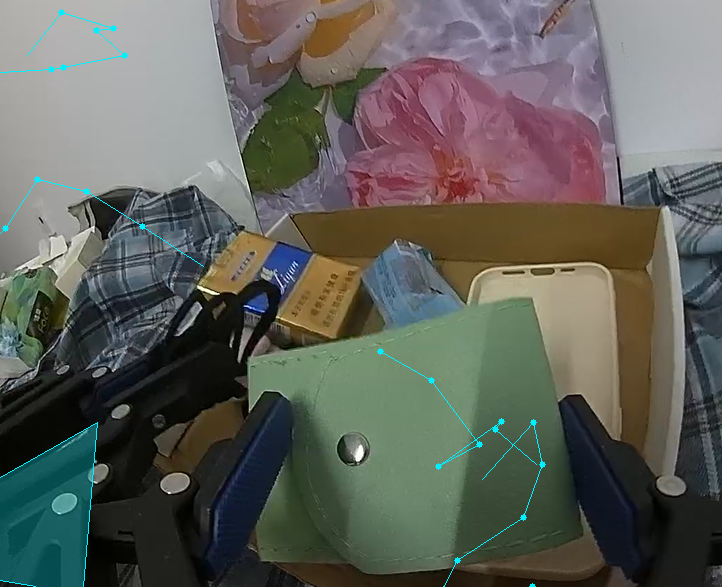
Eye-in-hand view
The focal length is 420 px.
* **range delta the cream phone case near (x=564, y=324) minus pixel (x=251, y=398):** 1.7 inches
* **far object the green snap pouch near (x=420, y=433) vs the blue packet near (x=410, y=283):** the blue packet
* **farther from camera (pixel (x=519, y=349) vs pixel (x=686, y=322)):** pixel (x=686, y=322)
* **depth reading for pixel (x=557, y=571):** 3.9 inches
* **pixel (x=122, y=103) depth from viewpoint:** 18.5 inches
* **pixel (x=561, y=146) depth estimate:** 8.3 inches
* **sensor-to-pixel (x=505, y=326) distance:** 4.2 inches
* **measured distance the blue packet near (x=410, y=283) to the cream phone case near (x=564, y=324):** 2.9 inches
